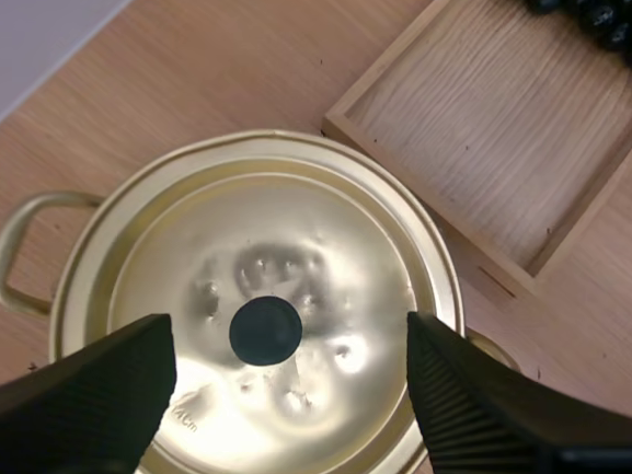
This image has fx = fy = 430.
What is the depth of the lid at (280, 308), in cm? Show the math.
Physical size ≈ 16.7 cm
Edge pixels: (54, 308), (460, 308)
Size in the image = 460 - 54 = 406 px
Distance from the camera = focal length * physical size / size in the image = 430 * 16.7 / 406 = 17.7 cm
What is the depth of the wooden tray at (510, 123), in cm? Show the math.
Physical size ≈ 15.6 cm
Edge pixels: (400, 36), (603, 202)
Size in the image = sqrt((603 - 400)^2 + (202 - 36)^2) = 262 px
Distance from the camera = focal length * physical size / size in the image = 430 * 15.6 / 262 = 25.6 cm
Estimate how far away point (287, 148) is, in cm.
19.1
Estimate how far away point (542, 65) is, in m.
0.28
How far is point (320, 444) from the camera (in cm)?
17.4
